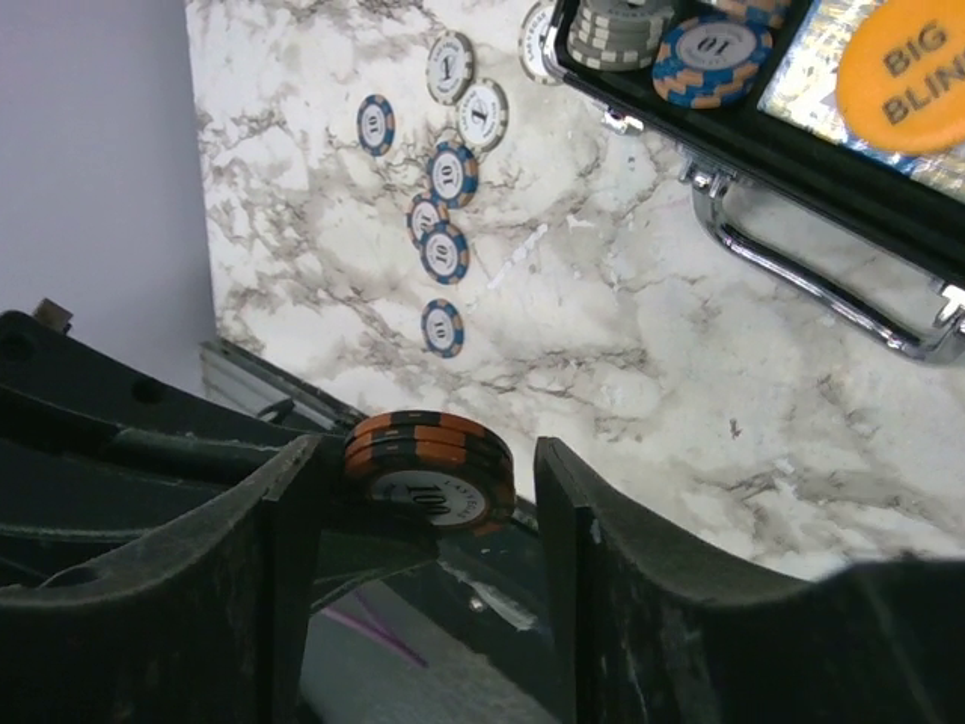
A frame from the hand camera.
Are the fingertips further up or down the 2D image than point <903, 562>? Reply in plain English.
The fingertips are further up in the 2D image.
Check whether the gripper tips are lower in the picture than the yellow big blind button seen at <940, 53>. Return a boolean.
True.
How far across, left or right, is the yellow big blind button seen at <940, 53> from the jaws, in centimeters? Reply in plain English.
The arm's lateral step to align the jaws with the yellow big blind button seen at <940, 53> is 14.5 cm right.
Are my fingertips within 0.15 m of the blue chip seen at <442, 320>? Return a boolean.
false
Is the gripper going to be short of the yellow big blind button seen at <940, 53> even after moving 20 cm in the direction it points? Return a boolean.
false
